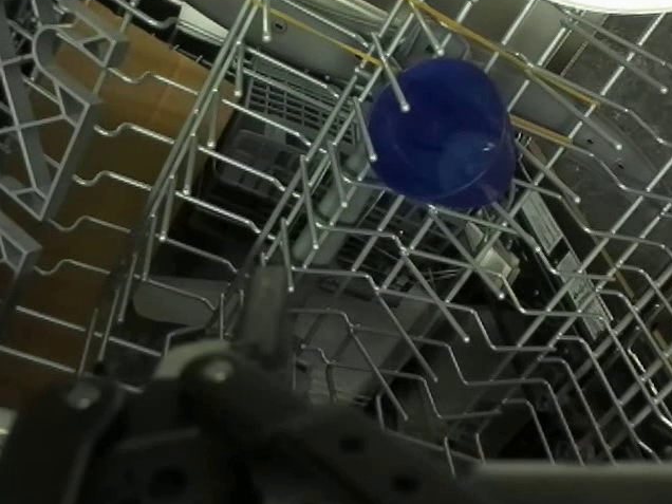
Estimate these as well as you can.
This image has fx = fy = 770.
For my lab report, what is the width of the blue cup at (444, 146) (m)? 0.075
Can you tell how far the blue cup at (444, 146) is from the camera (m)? 0.408
